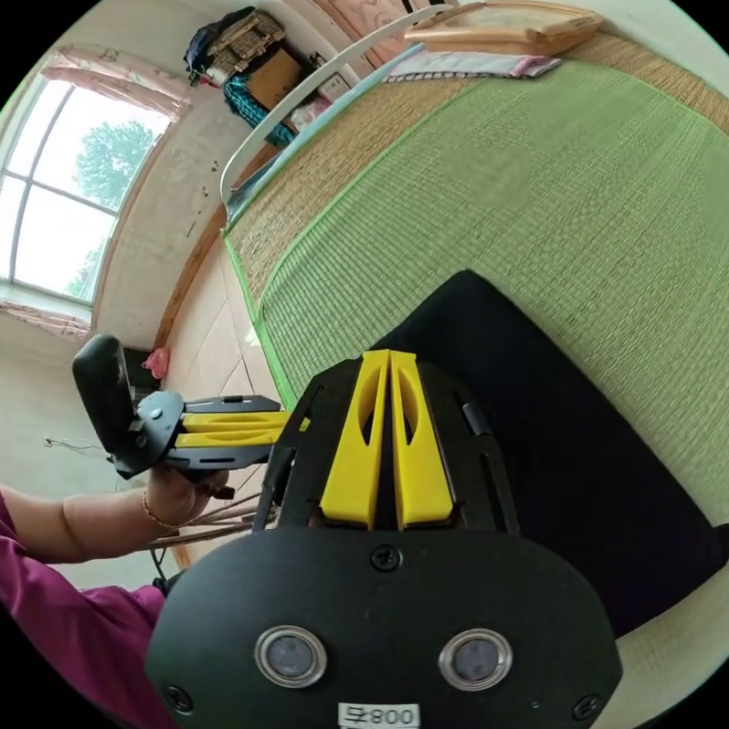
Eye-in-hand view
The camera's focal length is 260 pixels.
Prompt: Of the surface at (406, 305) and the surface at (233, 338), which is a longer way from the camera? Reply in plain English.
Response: the surface at (233, 338)

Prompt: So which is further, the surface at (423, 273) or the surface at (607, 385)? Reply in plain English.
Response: The surface at (423, 273) sits farther back.

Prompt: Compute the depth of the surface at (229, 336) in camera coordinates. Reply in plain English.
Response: Roughly 252.6 centimeters from the viewpoint.

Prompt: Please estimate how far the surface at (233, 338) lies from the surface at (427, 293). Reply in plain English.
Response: My estimate is 252.0 centimeters.

